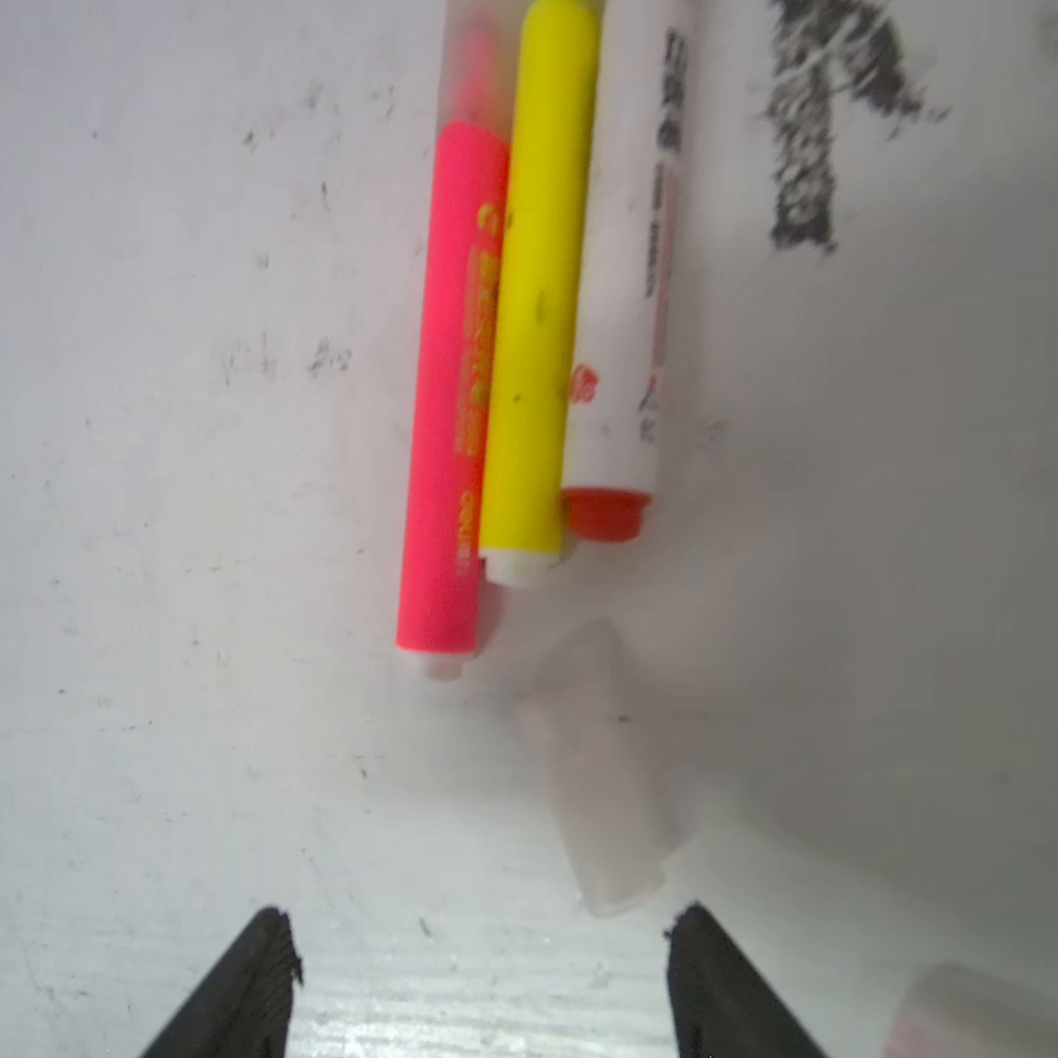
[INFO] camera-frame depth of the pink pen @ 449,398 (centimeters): 12.2
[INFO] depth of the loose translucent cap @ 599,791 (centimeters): 12.3
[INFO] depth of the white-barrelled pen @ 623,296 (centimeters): 10.9
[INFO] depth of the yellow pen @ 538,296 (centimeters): 11.5
